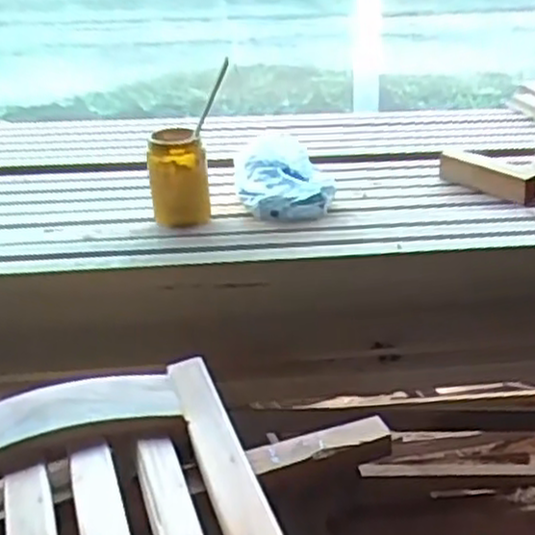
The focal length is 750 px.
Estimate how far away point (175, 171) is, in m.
1.165
